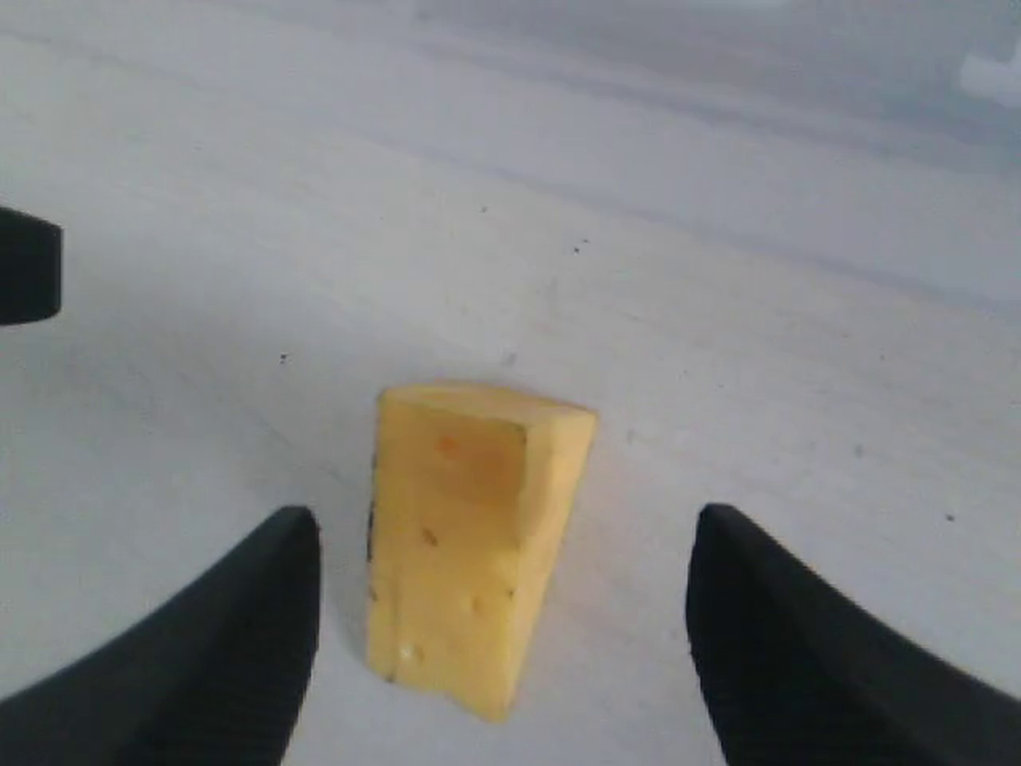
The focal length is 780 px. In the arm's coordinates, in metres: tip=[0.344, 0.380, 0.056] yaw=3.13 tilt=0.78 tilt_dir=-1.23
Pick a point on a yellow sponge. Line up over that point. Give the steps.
Yellow sponge: pixel (471, 543)
Spot straight below the gripper: (586, 589)
Offset right in the image ≈ -0.015 m
Offset up in the image ≈ 0.006 m
Image right, in the arm's axes = (cos(yaw), sin(yaw)) = (cos(3.13), sin(3.13)) = (-1.000, 0.012)
Image up, in the arm's axes = (-sin(yaw), cos(yaw)) = (-0.012, -1.000)
Move = offset right · image right + offset up · image up = -0.015 · (-1.000, 0.012) + 0.006 · (-0.012, -1.000) = (0.015, -0.006) m
Goal = tip + move = (0.344, 0.380) + (0.015, -0.006) = (0.359, 0.374) m
Length of the move = √(0.015² + (-0.006)²) = 0.016 m
Lined up before the move (within 0.02 m)? 0.016 < 0.02, so yes
